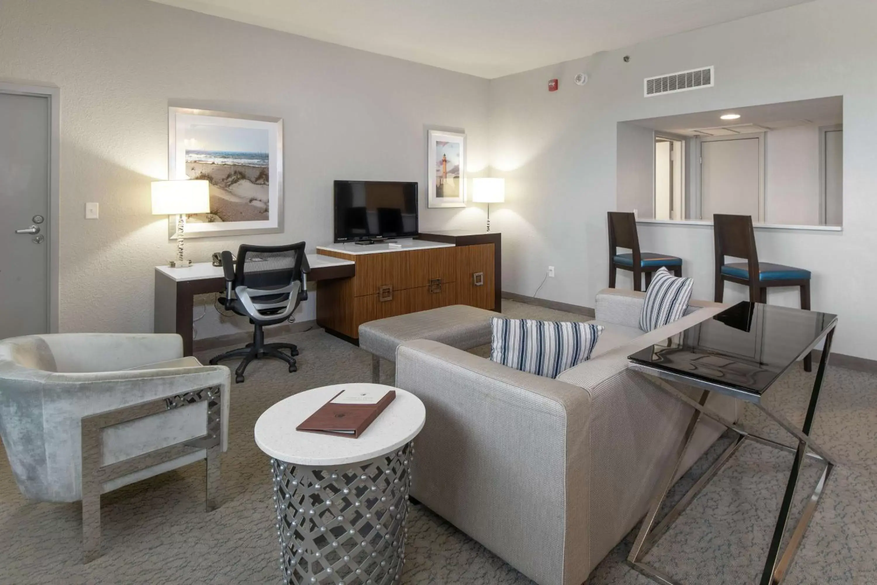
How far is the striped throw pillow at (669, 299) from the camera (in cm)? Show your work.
Edges: (668, 271), (644, 331)
True size ≈ 32.8 cm
Size in the image = √((668 − 644)² + (331 − 271)²) = 65 px
Focal length ≈ 540 px
Distance = focal length × true size / size in the image = 540 × 32.8 / 65 = 272.5 cm
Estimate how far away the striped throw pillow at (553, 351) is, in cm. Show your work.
Edges: (490, 344), (593, 350)
True size ≈ 34.1 cm
Size in the image = √((593 − 490)² + (350 − 344)²) = 103 px
Distance = focal length × true size / size in the image = 540 × 34.1 / 103 = 178.8 cm
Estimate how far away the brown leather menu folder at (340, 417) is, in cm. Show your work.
Edges: (296, 429), (395, 392)
True size ≈ 30.3 cm
Size in the image = √((395 − 296)² + (429 − 392)²) = 106 px
Distance = focal length × true size / size in the image = 540 × 30.3 / 106 = 154.4 cm
